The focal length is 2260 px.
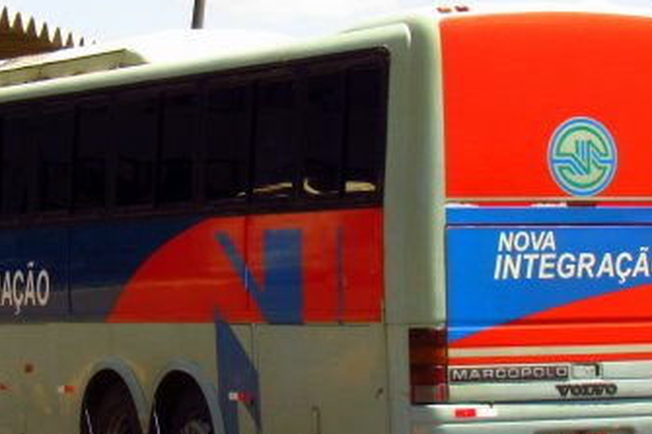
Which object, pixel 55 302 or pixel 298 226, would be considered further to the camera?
pixel 55 302

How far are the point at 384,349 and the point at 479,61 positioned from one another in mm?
2109

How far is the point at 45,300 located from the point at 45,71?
2.13 metres

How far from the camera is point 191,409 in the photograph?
1797cm

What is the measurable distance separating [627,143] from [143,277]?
13.9ft

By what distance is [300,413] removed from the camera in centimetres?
1654

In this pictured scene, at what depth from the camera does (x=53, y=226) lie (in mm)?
19307

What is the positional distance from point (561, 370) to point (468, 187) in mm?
1475

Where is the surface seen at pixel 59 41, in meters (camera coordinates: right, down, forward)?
(-5.23, -3.44, 44.31)

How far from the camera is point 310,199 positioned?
53.6 feet

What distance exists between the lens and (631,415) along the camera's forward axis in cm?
1620

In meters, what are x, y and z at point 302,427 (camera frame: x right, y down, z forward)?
(-0.17, 1.54, 16.54)

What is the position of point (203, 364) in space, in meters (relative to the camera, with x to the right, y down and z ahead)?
(-0.96, 1.15, 17.58)

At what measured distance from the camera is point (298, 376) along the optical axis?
1656cm

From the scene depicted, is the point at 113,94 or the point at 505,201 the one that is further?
the point at 113,94

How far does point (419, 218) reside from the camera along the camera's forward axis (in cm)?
1545

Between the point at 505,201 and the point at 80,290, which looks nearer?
the point at 505,201

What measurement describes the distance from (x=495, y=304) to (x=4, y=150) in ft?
19.9

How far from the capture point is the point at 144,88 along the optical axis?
60.2ft

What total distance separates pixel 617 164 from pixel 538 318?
1308 millimetres

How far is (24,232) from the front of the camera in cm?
1973
